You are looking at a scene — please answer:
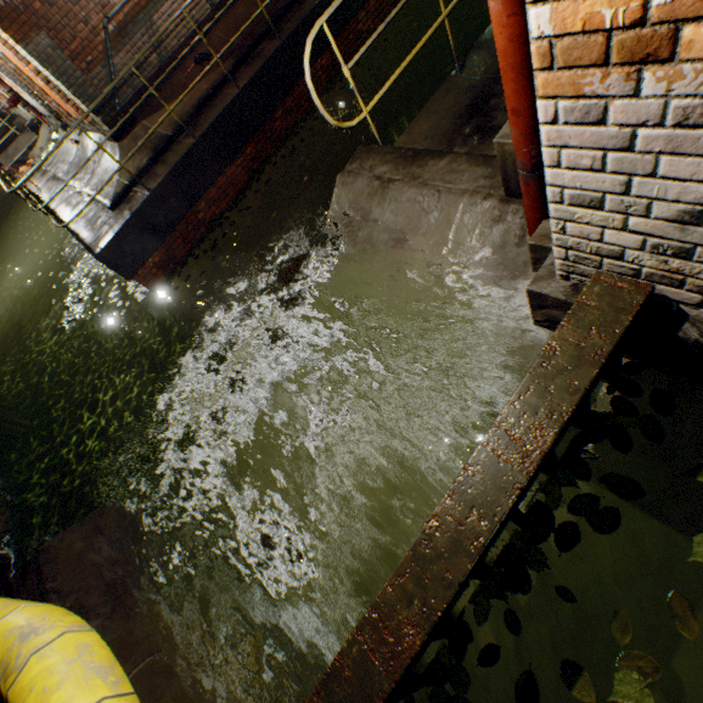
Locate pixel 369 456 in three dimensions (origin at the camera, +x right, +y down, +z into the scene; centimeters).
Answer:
(12, 75, 276)

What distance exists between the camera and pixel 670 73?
1.02 m

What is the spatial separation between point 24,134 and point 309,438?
2305cm

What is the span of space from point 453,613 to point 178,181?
7624 mm

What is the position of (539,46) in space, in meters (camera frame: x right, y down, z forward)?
(0.56, -0.92, 1.17)

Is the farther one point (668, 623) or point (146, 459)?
point (146, 459)

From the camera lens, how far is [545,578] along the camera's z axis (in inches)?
78.3

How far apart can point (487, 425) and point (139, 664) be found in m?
2.73

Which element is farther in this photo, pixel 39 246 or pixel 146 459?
pixel 39 246

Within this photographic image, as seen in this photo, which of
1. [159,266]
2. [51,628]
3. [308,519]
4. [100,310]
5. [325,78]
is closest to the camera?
[51,628]

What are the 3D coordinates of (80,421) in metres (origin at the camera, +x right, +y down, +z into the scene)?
(-10.07, 2.61, 14.49)

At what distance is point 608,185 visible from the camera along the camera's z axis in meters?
1.41

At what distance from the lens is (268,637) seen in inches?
93.4

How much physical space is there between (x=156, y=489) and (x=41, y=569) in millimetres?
980

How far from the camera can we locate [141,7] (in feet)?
24.6

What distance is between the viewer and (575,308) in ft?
5.88

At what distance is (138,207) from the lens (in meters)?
6.78

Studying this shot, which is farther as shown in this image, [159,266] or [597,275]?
[159,266]

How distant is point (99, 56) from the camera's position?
7.36m

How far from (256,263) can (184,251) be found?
5.28 ft

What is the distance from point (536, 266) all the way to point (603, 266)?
643 mm

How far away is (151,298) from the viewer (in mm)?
15212

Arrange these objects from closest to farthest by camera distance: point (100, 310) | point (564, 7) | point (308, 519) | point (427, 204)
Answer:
point (564, 7) < point (308, 519) < point (427, 204) < point (100, 310)
